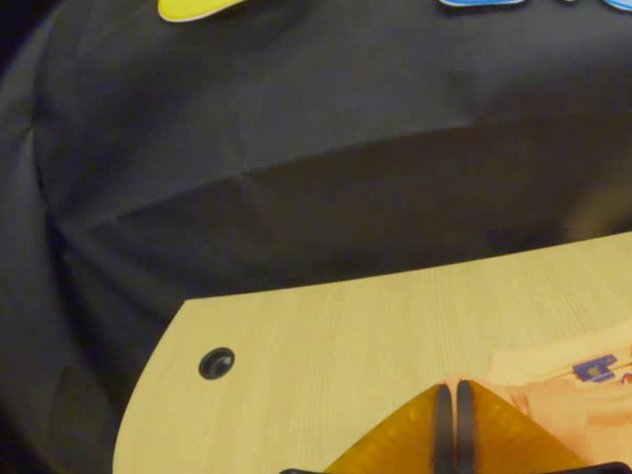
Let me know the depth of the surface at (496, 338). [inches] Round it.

10 in

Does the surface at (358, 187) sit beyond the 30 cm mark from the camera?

Yes

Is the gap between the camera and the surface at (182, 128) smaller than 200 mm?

No

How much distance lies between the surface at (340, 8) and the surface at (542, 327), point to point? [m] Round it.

0.49 m

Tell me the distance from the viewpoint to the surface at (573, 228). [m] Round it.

0.34 m

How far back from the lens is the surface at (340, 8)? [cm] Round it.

34 cm

